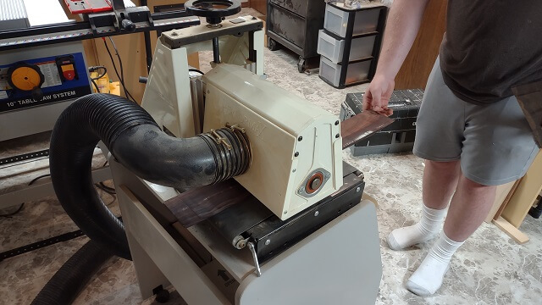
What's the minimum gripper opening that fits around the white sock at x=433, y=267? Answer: about 0.09 metres
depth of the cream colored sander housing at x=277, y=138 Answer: about 1.22 metres
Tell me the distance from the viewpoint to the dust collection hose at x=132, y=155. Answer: about 1.25 metres
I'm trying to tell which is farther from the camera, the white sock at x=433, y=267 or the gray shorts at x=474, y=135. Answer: the white sock
